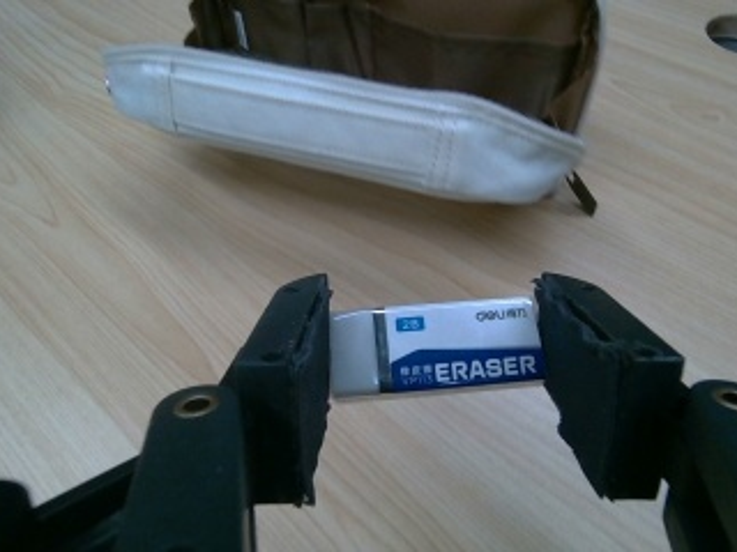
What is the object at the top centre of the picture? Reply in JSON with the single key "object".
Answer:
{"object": "open pouch"}
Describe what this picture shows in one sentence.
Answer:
A black two-fingered gripper holds a white and blue eraser above a light wooden surface, with an open white pouch with a brown lining behind it.
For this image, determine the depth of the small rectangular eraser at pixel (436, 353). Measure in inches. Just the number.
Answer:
3.5
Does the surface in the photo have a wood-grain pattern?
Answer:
Yes, it does.
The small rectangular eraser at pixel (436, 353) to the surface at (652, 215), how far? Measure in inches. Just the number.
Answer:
8.5
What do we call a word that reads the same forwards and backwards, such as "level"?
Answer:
A word like that is called a palindrome.
